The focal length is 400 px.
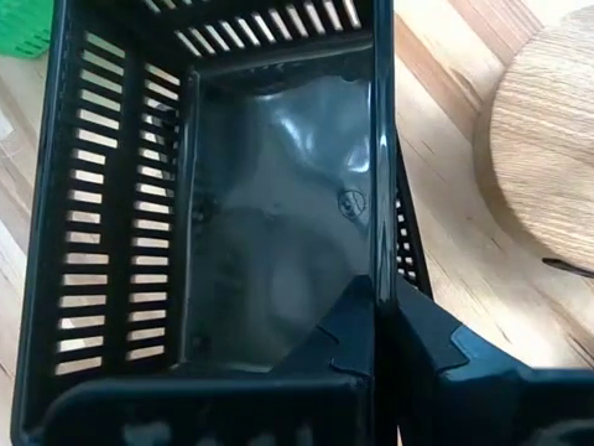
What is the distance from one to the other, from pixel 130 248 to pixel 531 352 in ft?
0.713

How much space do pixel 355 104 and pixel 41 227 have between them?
0.116m

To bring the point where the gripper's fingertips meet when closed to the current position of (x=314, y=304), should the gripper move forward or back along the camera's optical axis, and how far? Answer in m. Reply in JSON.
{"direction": "forward", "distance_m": 0.048}

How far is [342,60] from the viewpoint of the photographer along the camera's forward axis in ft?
0.531

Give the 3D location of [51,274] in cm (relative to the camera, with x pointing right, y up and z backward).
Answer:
(-7.6, -1.6, -13.2)

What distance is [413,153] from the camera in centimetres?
23.6

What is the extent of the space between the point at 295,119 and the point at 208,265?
0.231 ft

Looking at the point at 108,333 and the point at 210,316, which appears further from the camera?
the point at 210,316

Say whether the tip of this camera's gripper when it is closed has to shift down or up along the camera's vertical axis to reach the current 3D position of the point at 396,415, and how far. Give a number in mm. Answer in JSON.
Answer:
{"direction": "down", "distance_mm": 22}

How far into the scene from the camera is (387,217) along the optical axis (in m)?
0.089

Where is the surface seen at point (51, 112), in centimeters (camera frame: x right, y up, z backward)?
(-7.8, 3.5, -13.5)

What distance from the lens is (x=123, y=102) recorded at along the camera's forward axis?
15.8 centimetres

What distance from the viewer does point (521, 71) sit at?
0.641 ft

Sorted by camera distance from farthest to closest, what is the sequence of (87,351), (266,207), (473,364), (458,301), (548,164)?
(458,301), (548,164), (266,207), (87,351), (473,364)

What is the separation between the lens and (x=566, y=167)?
0.620 feet

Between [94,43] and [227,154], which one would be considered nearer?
[94,43]

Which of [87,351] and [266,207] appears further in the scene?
[266,207]

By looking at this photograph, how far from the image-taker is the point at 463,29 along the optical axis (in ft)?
0.764

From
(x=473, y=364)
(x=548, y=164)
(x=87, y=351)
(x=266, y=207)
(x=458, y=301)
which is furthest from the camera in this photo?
(x=458, y=301)

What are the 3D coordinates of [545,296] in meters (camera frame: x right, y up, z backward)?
(0.144, -0.043, -0.218)

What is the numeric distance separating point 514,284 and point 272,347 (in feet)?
0.494

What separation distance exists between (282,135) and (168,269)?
0.072 meters

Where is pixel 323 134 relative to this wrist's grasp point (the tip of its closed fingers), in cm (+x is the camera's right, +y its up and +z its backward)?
(-1.0, 5.5, -5.4)

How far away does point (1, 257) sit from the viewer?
28.7cm

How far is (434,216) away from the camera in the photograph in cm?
23.2

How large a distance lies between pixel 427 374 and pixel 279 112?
131 millimetres

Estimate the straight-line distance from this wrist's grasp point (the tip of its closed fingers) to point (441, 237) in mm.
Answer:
140
